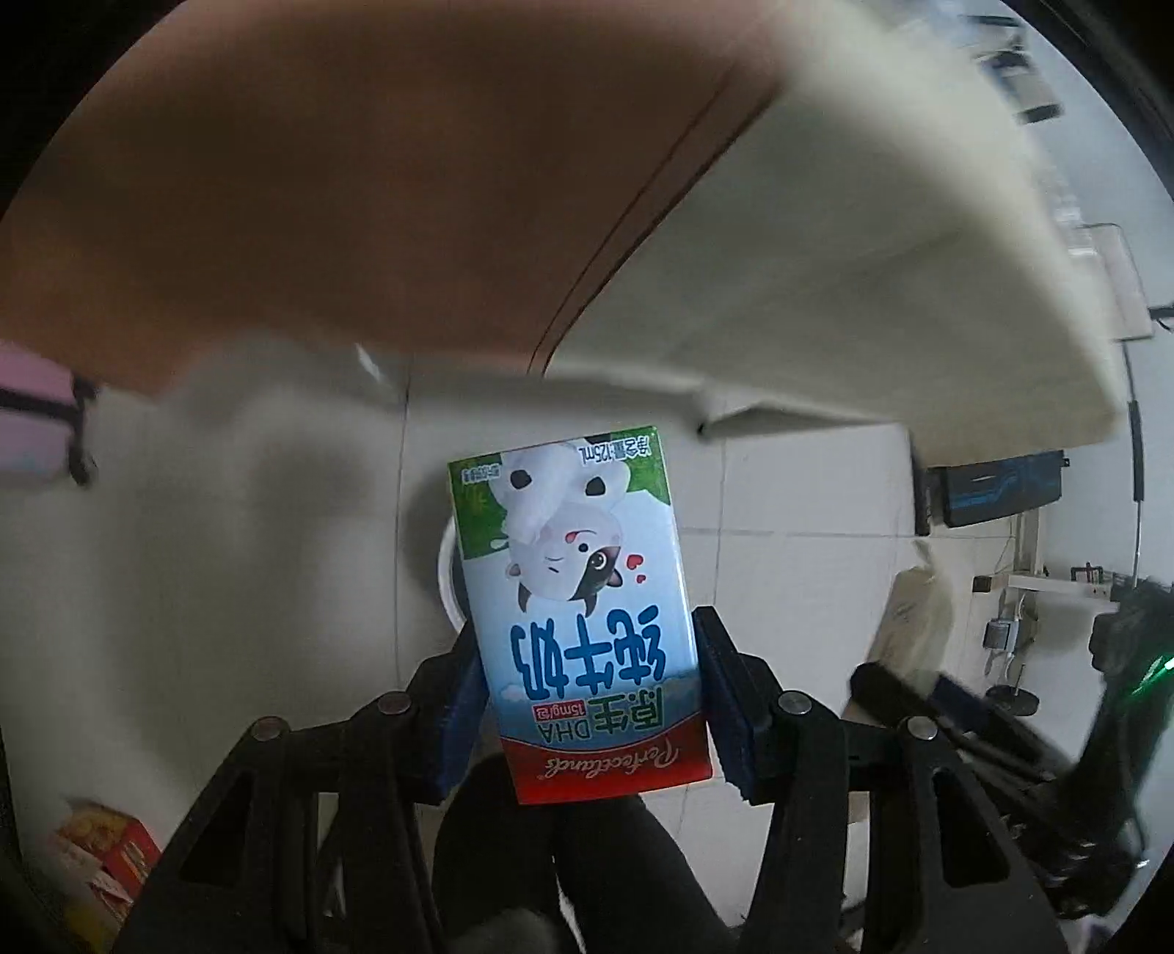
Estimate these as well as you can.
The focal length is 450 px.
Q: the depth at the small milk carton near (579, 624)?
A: The small milk carton near (579, 624) lies at roughly 9.4 centimetres from the camera.
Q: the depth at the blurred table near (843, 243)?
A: The blurred table near (843, 243) lies at roughly 12.2 centimetres from the camera.
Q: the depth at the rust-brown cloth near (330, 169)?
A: The rust-brown cloth near (330, 169) lies at roughly 9.0 centimetres from the camera.
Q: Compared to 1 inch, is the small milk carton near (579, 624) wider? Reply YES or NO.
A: YES
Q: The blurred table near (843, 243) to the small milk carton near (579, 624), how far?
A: From the blurred table near (843, 243) to the small milk carton near (579, 624) it is 15.1 centimetres.
